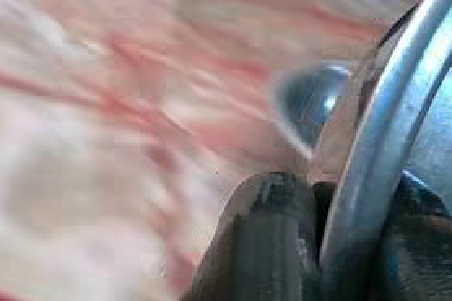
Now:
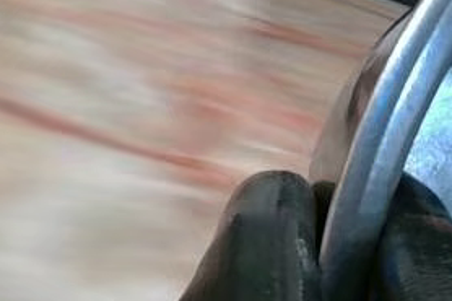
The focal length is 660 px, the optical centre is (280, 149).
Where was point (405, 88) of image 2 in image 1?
moved
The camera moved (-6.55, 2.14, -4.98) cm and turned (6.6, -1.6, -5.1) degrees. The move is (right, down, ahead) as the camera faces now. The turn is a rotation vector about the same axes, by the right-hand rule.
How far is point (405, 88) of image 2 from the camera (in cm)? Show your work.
Match in image 1: it moved, so can't triangulate
Estimated depth ≈ 7.2 cm
